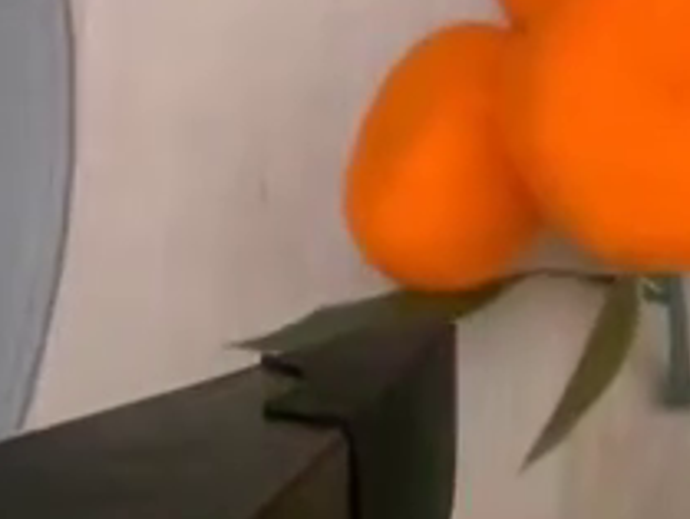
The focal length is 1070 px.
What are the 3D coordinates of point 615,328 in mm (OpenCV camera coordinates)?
(50, 13, 193)

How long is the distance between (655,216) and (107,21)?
128 mm

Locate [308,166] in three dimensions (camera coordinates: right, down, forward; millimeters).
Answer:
(-6, -18, 208)

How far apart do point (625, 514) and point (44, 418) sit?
0.352ft

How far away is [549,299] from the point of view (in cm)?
19.5

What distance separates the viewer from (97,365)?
207 millimetres

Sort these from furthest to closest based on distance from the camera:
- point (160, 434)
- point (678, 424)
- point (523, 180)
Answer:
point (678, 424), point (523, 180), point (160, 434)

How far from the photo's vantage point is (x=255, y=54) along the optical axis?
0.693 ft

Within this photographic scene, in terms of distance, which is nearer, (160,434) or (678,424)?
(160,434)

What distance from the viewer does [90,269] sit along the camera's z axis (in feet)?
0.685

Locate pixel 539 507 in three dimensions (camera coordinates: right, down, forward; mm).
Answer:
(36, 45, 194)

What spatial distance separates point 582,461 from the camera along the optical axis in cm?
19.3

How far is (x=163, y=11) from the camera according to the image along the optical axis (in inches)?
8.41

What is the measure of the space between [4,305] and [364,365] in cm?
14.3

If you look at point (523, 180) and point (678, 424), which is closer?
point (523, 180)

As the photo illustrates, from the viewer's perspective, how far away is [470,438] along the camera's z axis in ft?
0.646

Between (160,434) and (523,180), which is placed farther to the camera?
(523,180)

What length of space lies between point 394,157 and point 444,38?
0.021 metres

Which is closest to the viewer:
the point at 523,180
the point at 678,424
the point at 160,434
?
the point at 160,434

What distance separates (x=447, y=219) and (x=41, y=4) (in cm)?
10.6

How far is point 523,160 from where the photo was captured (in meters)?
0.137

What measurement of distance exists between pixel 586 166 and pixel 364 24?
0.301 feet

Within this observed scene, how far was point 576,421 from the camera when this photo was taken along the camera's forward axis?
0.193 metres
